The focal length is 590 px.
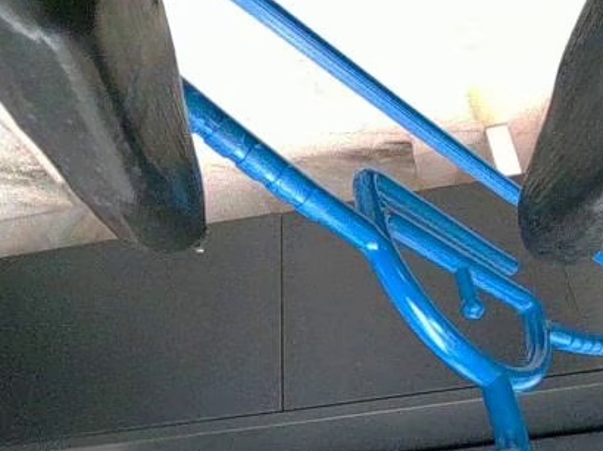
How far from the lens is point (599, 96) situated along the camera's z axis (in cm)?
7.0

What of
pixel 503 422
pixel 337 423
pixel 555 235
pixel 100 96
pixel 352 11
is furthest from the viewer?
pixel 352 11

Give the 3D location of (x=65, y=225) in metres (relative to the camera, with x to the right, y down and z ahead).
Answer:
(-0.478, 0.002, 1.252)

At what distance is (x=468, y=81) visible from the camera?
38.94 inches

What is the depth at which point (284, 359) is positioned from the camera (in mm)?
733

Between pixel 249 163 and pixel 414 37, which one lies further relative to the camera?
pixel 414 37

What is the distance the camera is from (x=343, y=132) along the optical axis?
1.079 metres

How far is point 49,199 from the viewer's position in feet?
3.906

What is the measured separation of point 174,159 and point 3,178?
1.188 meters

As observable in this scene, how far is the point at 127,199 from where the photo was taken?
3.08 inches

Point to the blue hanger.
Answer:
(441, 301)

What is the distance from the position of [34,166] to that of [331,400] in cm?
74.7

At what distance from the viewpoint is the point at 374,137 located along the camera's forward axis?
1.086m

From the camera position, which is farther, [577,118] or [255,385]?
[255,385]

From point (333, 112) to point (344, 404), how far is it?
54.8cm

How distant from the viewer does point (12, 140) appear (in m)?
1.076

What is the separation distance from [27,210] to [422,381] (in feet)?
2.945

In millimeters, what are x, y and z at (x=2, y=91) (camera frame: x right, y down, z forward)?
(-31, -14, 65)
